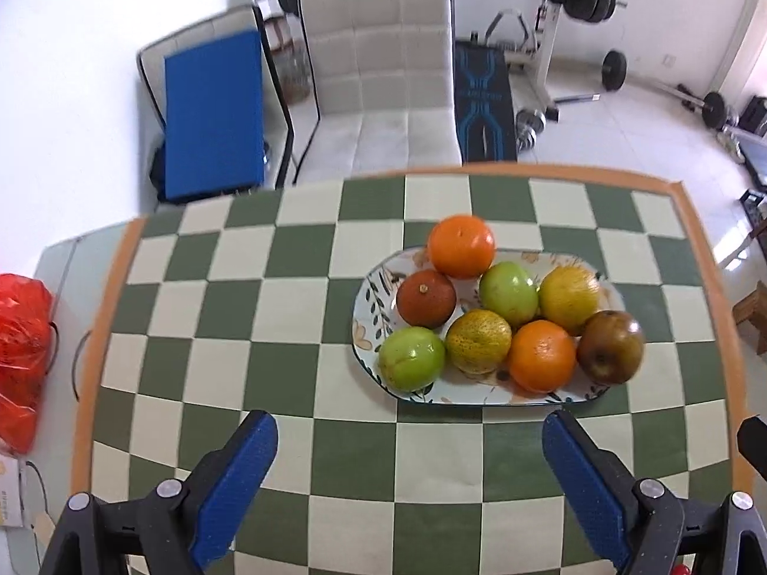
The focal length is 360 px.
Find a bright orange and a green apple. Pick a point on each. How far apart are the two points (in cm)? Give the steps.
Bright orange: pixel (462, 247), depth ≈ 31.5 cm
Green apple: pixel (413, 353), depth ≈ 29.5 cm
Offset in the image plane ≈ 10.1 cm
Depth offset = 31.5 − 29.5 = 2.0 cm
Straight-line distance = √(offset in the image plane² + depth offset²) = √(10.1² + 2.0²) = 10.3 cm
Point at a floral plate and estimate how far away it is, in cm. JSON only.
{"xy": [377, 316], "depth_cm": 35.6}
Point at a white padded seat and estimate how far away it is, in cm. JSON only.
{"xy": [377, 37], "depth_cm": 76.0}
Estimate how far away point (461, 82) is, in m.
1.395
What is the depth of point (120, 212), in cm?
73.7
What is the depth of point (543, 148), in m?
1.474
